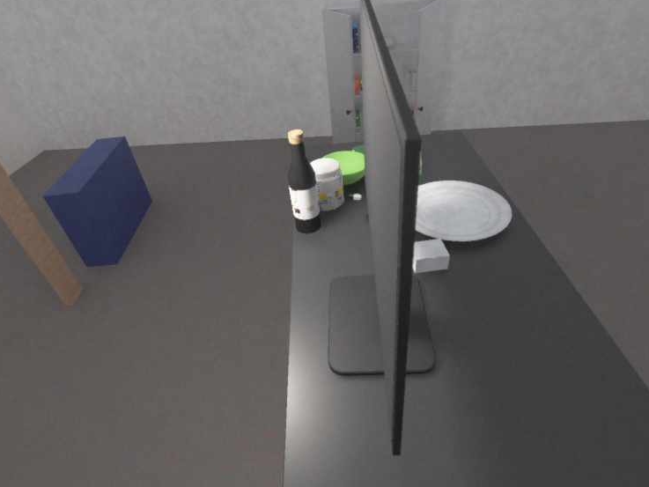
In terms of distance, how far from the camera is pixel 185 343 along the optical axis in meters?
1.855

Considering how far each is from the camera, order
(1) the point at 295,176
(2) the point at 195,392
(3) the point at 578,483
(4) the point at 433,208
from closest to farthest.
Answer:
1. (3) the point at 578,483
2. (1) the point at 295,176
3. (4) the point at 433,208
4. (2) the point at 195,392

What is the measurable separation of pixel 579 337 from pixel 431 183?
0.497 meters

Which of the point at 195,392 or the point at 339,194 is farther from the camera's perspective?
the point at 195,392

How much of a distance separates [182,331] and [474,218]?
4.931 feet

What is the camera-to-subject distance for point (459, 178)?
1.059 meters

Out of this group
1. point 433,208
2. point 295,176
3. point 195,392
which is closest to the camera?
point 295,176

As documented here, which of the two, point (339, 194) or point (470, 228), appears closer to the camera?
point (470, 228)

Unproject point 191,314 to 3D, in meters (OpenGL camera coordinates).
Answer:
(-0.661, -0.354, -1.996)

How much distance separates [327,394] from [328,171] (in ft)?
1.683

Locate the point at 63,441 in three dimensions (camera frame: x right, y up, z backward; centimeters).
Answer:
(-100.4, -76.3, -153.3)

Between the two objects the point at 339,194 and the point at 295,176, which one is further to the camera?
the point at 339,194

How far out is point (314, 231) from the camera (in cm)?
93.2

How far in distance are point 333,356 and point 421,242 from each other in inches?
11.99

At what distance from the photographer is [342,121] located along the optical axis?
2.664m

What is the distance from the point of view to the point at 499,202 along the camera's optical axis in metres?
0.932

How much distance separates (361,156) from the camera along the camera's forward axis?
110.9cm

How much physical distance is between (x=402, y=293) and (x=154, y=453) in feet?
5.129

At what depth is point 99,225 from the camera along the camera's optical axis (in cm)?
221.9

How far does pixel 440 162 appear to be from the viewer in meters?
1.133

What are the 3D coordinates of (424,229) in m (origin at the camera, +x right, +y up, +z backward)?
(0.218, 0.031, -0.882)

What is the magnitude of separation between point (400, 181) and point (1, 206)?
208.4 centimetres

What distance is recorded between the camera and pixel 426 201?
3.219 ft
